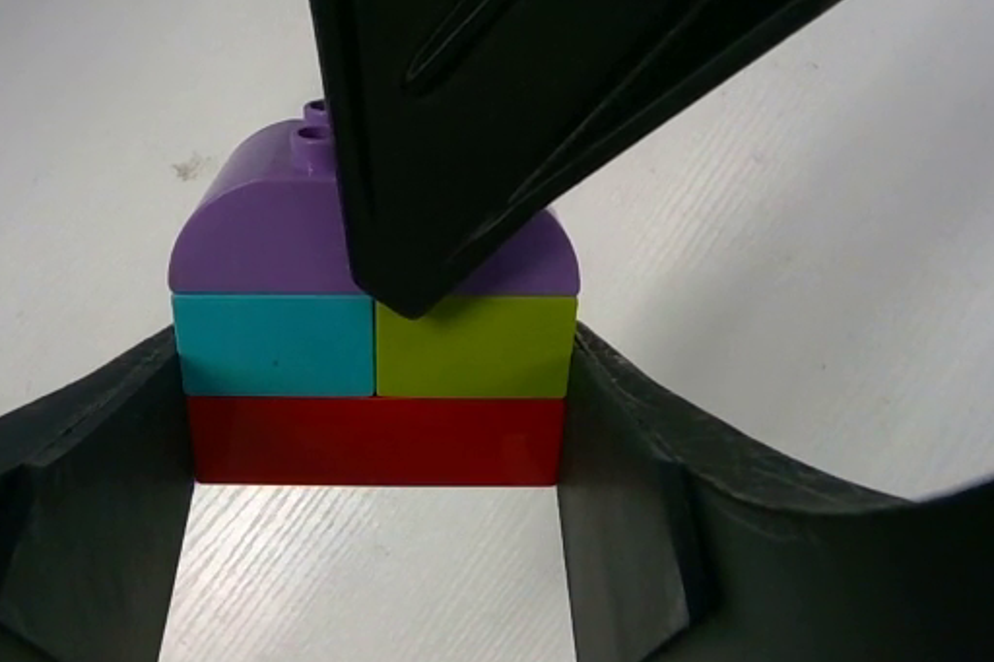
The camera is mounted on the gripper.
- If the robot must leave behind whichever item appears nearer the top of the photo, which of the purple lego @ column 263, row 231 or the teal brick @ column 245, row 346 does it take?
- The teal brick.
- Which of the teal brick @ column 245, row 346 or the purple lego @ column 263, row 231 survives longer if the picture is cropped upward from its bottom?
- The purple lego.
